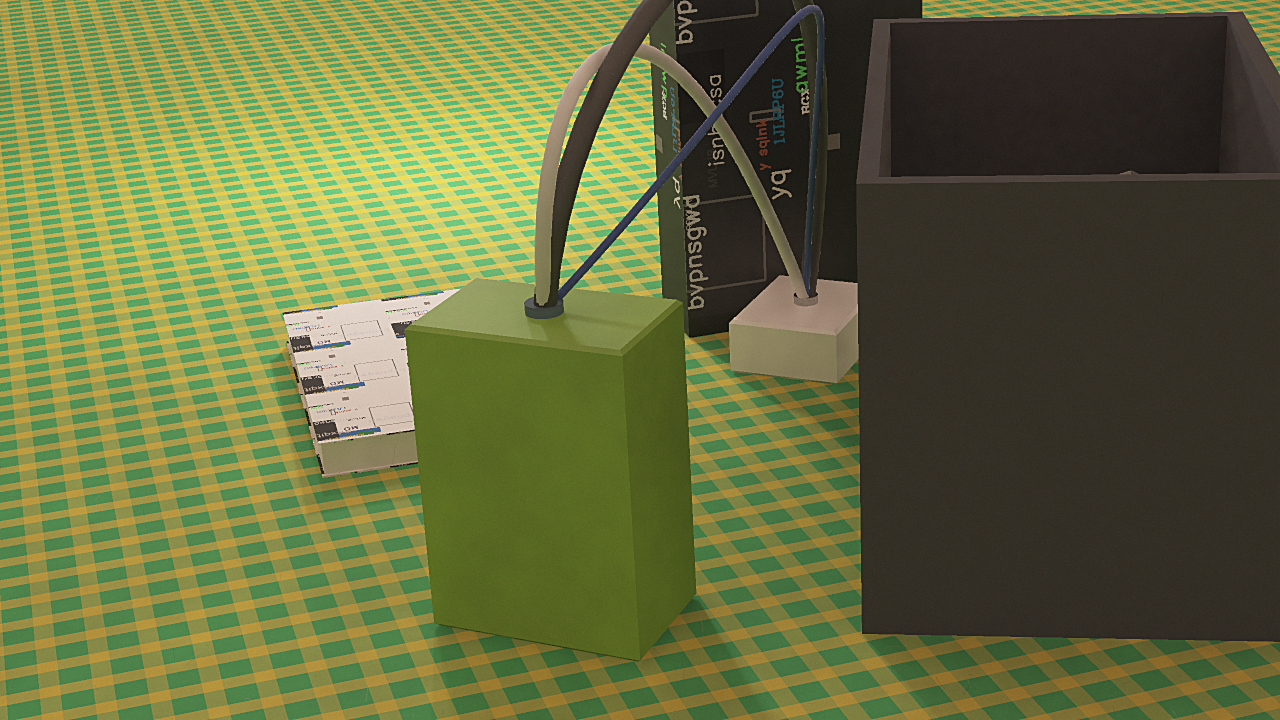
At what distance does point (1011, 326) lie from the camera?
0.915m

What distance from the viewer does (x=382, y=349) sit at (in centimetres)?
129.0

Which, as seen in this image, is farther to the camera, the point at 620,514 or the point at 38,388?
the point at 38,388

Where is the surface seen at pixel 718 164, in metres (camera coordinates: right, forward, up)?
(0.049, 1.301, 0.121)

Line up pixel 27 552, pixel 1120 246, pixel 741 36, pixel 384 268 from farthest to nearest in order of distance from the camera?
1. pixel 384 268
2. pixel 741 36
3. pixel 27 552
4. pixel 1120 246

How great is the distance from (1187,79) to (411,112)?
87.9 centimetres

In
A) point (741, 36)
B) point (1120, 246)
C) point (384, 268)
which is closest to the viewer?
point (1120, 246)

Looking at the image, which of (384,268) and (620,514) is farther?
(384,268)

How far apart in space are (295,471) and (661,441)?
0.990ft

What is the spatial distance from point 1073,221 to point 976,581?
178mm

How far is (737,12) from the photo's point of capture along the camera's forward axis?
127.0cm

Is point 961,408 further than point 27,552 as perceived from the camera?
No

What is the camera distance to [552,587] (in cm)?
97.2

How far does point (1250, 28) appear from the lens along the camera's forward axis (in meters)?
1.112

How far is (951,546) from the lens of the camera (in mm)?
960

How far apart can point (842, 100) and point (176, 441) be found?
17.94 inches

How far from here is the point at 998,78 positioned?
1.169 metres

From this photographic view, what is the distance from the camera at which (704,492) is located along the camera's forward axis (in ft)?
3.710

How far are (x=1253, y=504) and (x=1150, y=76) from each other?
314mm

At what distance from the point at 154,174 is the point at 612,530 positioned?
90.9 centimetres

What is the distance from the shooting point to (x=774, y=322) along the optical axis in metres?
1.262

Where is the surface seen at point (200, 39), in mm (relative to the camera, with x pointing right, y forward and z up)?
(-455, 2178, 332)

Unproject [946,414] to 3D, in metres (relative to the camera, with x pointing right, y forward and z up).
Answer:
(0.136, 0.935, -0.024)
